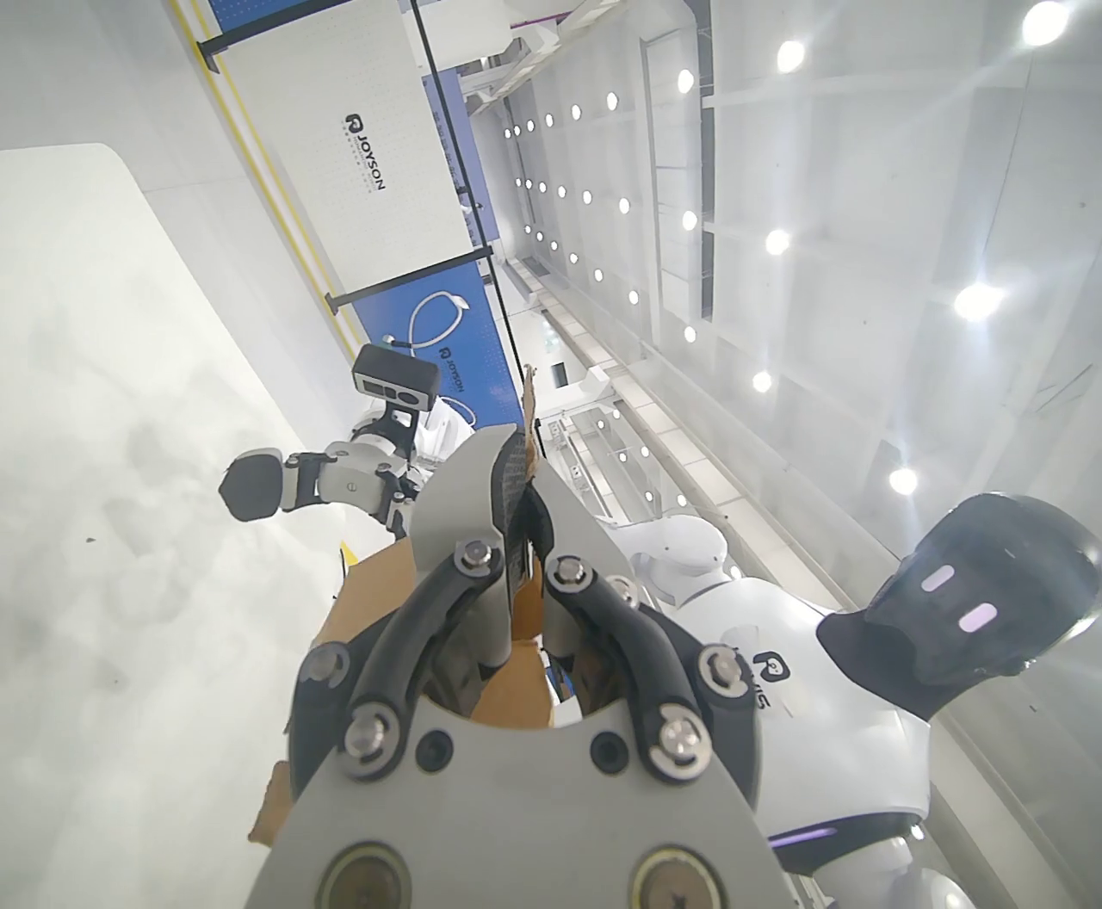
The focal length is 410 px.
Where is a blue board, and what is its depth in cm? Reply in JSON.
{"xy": [389, 320], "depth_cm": 297.2}
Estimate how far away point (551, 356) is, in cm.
688.7
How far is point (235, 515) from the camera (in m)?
0.300
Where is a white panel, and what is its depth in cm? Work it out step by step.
Location: (343, 157)
Edges: (282, 169), (432, 118)
Apparent size = sqrt((432 - 282)^2 + (169 - 118)^2) = 158 px
True size ≈ 94.0 cm
Depth = focal length * true size / apparent size = 410 * 94.0 / 158 = 243.9 cm
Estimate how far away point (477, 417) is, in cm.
349.4
